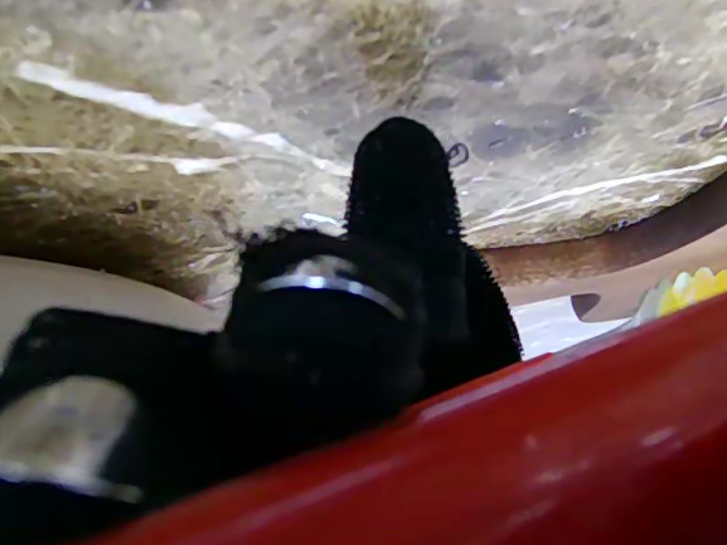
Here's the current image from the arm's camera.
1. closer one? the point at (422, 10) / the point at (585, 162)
point at (422, 10)
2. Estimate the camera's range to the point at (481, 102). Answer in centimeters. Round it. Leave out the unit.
14
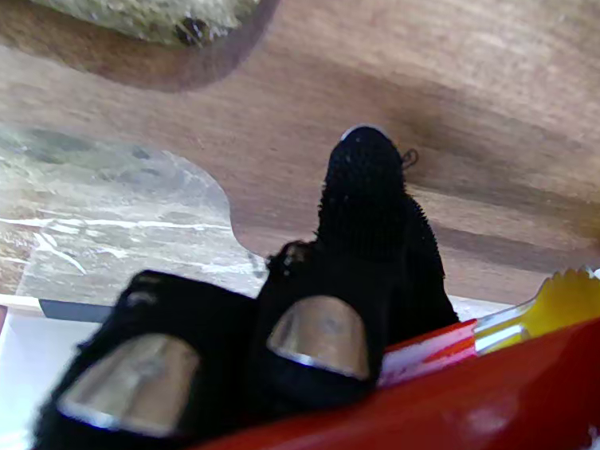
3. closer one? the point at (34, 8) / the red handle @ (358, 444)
red handle @ (358, 444)
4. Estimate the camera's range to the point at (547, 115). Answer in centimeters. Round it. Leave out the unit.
10
